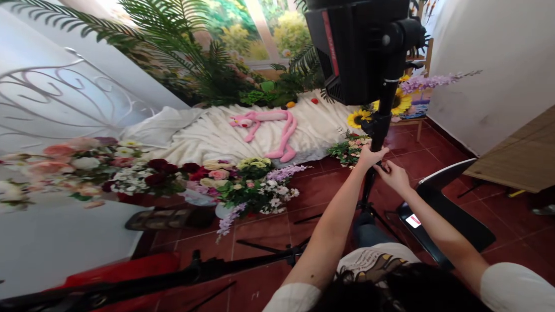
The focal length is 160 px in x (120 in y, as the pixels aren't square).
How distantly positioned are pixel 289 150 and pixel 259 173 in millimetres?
398

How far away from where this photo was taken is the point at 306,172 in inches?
83.89

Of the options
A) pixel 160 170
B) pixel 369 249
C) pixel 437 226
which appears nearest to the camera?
pixel 437 226

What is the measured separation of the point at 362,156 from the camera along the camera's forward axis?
1.298 ft

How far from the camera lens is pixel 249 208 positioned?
1.479 metres

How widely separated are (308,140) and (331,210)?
1449mm

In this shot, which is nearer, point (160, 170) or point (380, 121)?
point (380, 121)

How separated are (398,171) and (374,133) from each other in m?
0.177

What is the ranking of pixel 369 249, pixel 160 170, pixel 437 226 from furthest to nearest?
pixel 160 170, pixel 369 249, pixel 437 226

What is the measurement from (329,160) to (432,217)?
5.513 feet

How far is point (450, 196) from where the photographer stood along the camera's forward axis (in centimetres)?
115.0

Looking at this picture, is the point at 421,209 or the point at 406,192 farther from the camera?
the point at 406,192

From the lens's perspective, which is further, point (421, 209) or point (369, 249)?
point (369, 249)

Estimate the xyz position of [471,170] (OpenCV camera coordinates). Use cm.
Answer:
(167.1, 17.0, 89.3)

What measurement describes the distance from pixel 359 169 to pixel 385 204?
1.503m

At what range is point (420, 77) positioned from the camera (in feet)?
2.141

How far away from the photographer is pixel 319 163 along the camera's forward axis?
78.70 inches

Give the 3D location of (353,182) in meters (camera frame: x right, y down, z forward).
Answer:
(0.166, 0.082, 0.347)

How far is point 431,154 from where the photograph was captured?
1.605 meters

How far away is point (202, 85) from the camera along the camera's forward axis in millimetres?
3026

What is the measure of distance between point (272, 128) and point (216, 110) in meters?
1.162

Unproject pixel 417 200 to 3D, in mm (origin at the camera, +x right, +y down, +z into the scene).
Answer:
(318, 146, 291)

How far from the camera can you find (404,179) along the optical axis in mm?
339
